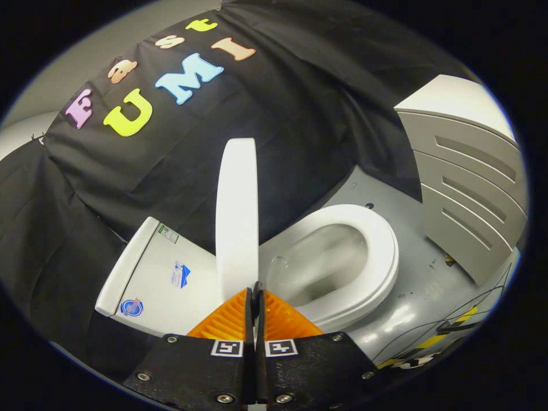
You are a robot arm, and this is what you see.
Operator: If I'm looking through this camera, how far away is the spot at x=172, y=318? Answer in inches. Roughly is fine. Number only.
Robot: 11
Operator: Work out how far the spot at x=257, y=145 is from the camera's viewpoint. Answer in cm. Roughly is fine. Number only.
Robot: 106
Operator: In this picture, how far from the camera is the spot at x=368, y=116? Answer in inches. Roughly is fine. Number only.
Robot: 33
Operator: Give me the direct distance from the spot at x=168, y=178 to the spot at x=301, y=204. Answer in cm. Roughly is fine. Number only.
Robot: 86
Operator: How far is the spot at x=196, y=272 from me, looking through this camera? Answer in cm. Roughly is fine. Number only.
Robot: 44
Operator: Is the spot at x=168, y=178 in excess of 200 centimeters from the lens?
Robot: No.
